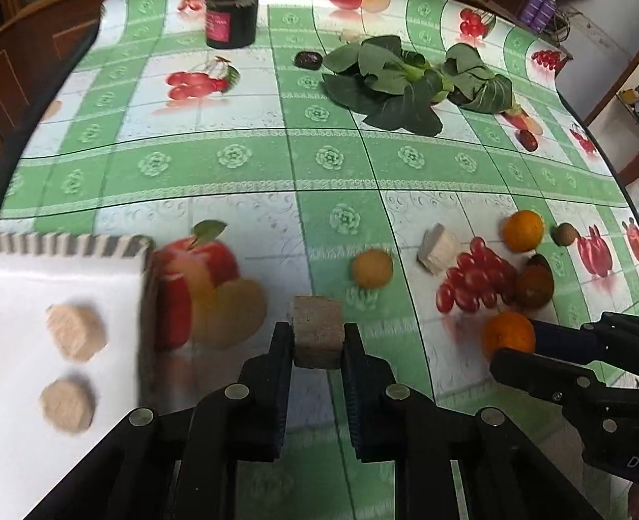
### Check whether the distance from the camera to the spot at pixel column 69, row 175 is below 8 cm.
No

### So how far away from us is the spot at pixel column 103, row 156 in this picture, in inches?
7.4

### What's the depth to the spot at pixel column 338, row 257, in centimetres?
18.6

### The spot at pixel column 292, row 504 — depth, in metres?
0.123

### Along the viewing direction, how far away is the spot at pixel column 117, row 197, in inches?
6.9

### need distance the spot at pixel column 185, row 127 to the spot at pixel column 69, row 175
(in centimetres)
10.1

